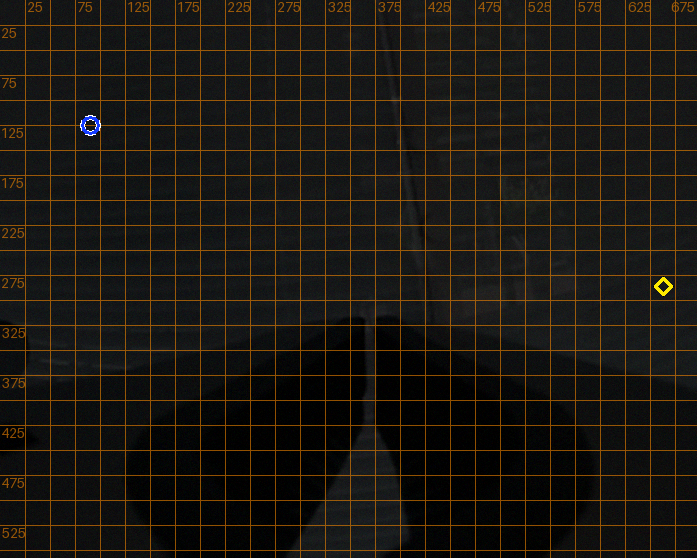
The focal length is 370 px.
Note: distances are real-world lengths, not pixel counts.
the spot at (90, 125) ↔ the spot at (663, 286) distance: 33.7 inches
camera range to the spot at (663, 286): 18.1 inches
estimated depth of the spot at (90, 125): 17.6 inches
